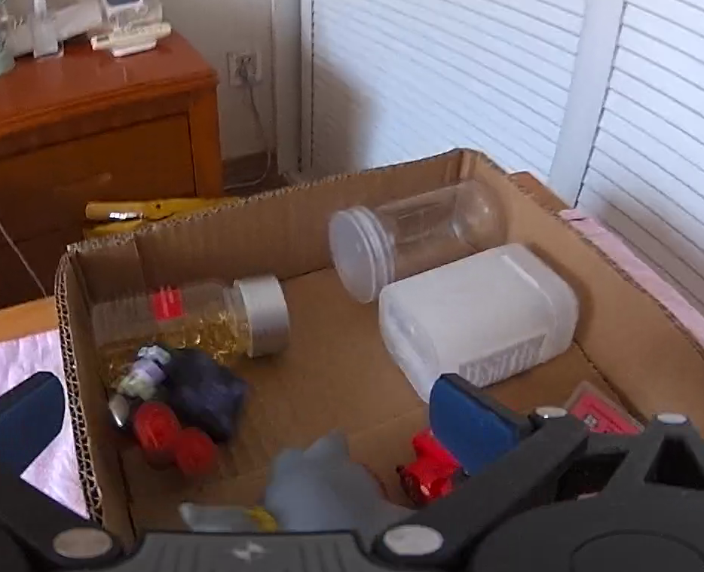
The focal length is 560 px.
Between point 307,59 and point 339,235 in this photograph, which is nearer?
point 339,235

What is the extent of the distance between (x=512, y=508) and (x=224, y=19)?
4.082 ft

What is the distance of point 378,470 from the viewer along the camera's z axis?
245mm

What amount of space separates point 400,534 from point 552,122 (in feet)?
2.35

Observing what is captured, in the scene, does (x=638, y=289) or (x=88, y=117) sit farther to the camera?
(x=88, y=117)

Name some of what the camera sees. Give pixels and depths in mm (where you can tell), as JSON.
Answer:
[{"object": "clear jar", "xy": [412, 240]}, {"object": "red card", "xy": [601, 413], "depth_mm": 254}, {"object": "cardboard box", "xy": [653, 296]}, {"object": "white bottle", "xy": [476, 315], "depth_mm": 258}]

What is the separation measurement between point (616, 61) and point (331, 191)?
0.42m

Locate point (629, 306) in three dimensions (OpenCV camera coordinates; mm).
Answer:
(139, 12, 256)

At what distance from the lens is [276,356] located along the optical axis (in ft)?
0.96

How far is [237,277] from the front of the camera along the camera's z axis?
316mm

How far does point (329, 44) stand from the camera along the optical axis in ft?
3.70

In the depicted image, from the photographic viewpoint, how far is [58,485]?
231mm

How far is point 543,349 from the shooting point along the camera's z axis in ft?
0.88

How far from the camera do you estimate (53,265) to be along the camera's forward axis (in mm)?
823

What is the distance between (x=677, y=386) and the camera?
0.23m

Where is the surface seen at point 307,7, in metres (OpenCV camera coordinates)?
(-0.080, -0.617, 1.142)

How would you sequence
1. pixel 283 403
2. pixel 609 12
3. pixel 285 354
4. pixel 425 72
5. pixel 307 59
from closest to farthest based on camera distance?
pixel 283 403, pixel 285 354, pixel 609 12, pixel 425 72, pixel 307 59
